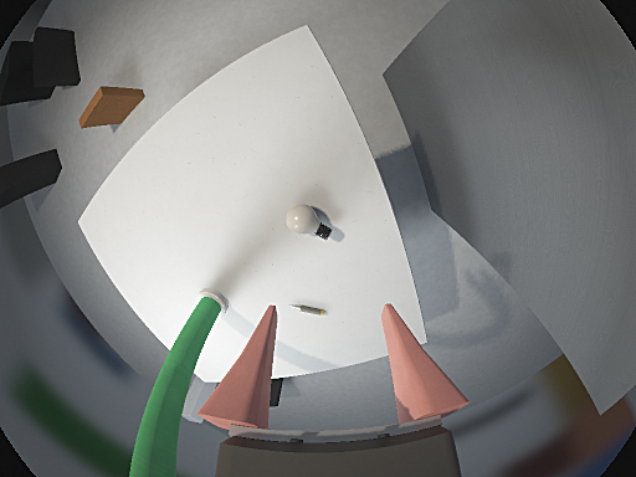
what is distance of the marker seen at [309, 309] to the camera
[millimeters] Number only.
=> 532
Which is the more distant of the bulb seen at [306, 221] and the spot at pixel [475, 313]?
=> spot at pixel [475, 313]
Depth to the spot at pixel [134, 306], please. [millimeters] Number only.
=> 624
